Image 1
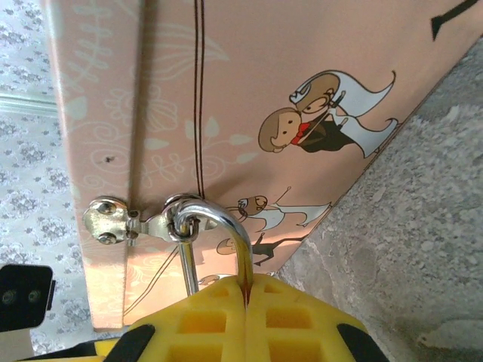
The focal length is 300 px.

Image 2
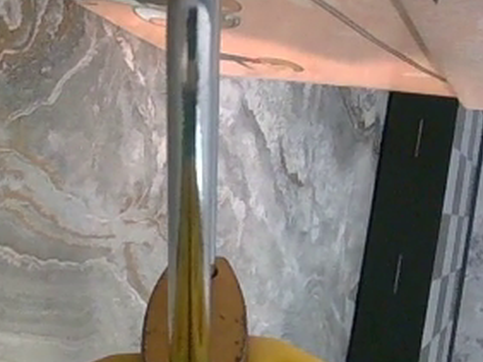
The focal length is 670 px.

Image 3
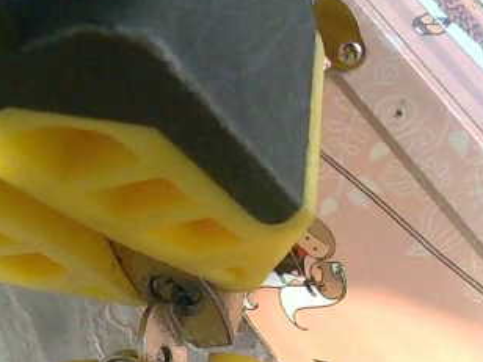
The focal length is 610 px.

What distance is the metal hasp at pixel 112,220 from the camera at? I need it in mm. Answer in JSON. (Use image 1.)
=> {"answer_mm": 82}
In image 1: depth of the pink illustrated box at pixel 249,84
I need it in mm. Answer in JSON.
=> {"answer_mm": 63}
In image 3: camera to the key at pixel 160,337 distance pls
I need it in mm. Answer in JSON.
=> {"answer_mm": 101}
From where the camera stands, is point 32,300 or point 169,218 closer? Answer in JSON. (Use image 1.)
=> {"answer": "point 169,218"}
